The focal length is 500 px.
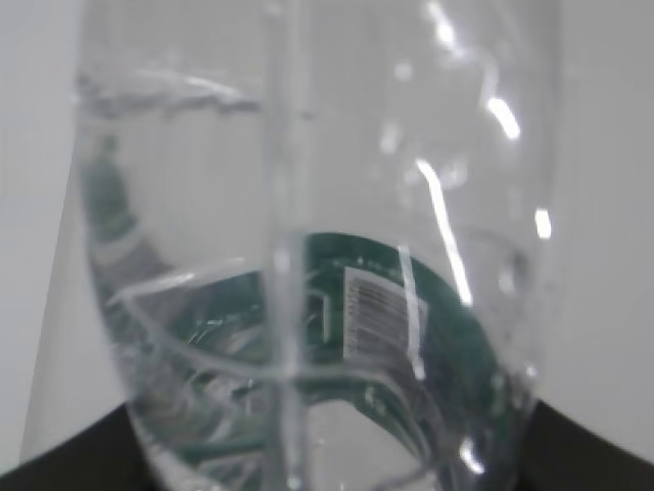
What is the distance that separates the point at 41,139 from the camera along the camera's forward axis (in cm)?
43.1

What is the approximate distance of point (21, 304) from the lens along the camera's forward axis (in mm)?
413

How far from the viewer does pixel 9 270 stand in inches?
16.50

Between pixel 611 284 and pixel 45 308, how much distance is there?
1.402 ft

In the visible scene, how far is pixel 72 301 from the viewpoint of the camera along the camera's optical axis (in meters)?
0.418

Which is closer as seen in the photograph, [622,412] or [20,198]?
[622,412]

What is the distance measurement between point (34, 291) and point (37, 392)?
81 millimetres

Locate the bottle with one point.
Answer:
(308, 184)

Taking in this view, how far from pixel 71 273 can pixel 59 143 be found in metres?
0.111

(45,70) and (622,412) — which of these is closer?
(622,412)

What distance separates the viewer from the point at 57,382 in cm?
40.9

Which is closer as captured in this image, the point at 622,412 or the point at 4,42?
the point at 622,412

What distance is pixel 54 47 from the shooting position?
17.51 inches

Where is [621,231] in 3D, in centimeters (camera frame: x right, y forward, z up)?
(19.7, 34.0, -0.3)

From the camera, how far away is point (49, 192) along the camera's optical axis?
1.399 ft

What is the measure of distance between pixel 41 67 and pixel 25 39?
0.105 feet

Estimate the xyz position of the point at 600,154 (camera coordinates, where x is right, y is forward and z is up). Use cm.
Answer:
(19.1, 35.6, 5.1)

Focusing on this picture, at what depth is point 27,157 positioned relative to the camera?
0.430 meters
